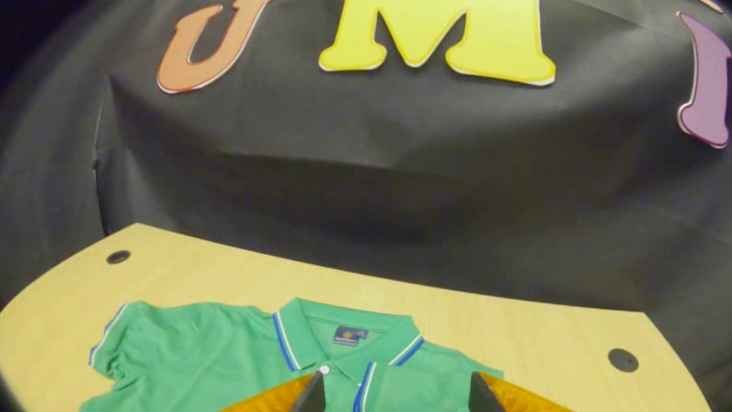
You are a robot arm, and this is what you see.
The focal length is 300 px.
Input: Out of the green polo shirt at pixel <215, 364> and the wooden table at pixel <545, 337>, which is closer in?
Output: The green polo shirt.
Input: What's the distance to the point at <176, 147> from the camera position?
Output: About 53.1 centimetres.
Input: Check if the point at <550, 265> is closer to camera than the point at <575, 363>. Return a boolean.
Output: False
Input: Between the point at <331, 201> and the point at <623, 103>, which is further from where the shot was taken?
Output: The point at <331, 201>.
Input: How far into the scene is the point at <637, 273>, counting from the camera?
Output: About 32.9 centimetres.
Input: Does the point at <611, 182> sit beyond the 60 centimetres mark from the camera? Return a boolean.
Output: False
